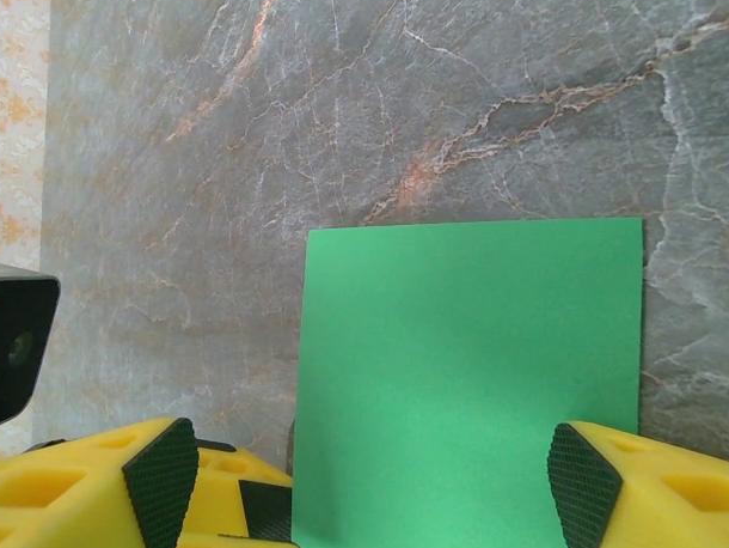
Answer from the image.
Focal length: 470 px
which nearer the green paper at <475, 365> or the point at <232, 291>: The green paper at <475, 365>
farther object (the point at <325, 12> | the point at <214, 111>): The point at <214, 111>
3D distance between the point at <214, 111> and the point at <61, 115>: 13 inches
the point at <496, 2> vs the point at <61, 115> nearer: The point at <496, 2>
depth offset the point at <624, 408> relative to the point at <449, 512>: -1 inch
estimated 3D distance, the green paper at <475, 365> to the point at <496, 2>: 3 inches
